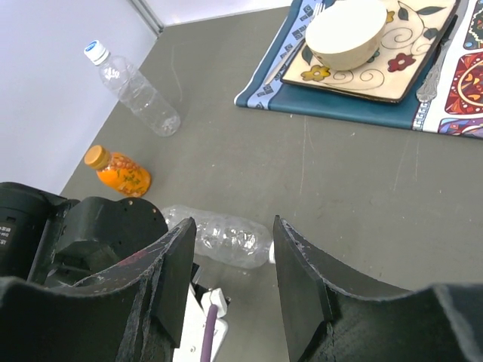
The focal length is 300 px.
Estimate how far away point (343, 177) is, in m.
0.41
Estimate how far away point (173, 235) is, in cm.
11.6
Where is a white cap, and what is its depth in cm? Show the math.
Pixel: (96, 52)
Opposite edges: (89, 59), (102, 46)
Span in the image = sqrt((102 - 89)^2 + (59 - 46)^2) = 18 px
Physical span: about 3.0 cm
Depth = focal length * physical span / span in the image = 300 * 3.0 / 18 = 50.0 cm
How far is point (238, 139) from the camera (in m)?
0.53
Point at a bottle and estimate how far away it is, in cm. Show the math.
Pixel: (121, 77)
Opposite edges: (89, 45), (175, 131)
Span in the image = sqrt((175 - 89)^2 + (131 - 45)^2) = 122 px
Physical span: about 21.2 cm
Depth = focal length * physical span / span in the image = 300 * 21.2 / 122 = 52.1 cm
